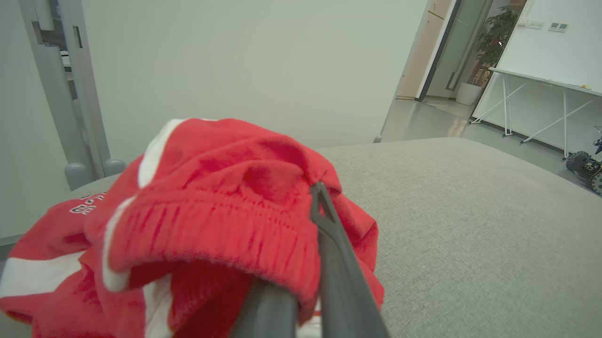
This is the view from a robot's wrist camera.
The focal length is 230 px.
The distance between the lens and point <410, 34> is 0.819 meters.
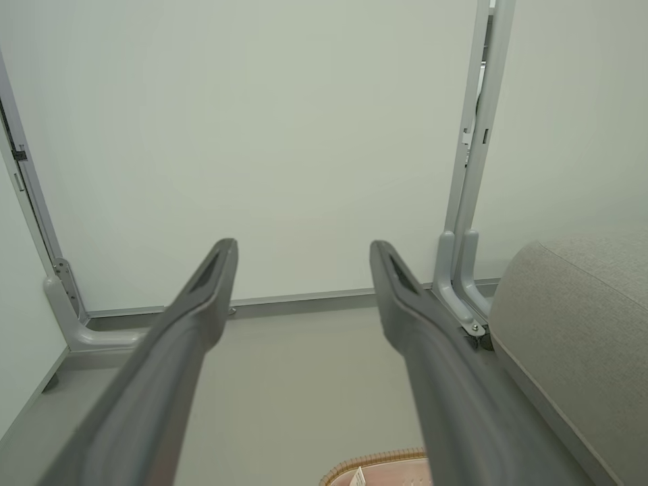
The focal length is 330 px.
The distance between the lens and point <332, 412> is 0.676 meters.
